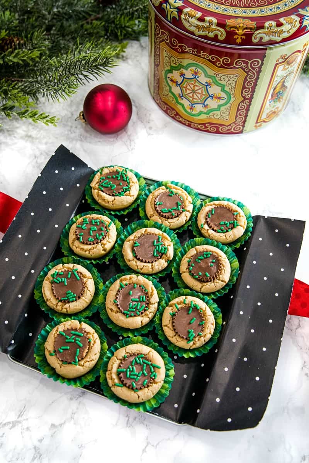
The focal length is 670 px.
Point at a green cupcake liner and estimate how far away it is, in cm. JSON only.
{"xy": [160, 392], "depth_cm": 55.8}
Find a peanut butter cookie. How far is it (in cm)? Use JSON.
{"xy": [136, 372], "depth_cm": 55.6}
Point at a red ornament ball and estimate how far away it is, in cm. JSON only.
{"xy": [107, 108], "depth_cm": 66.3}
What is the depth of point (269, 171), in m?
0.69
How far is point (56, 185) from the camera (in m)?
0.63
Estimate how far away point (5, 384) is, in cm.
58.4
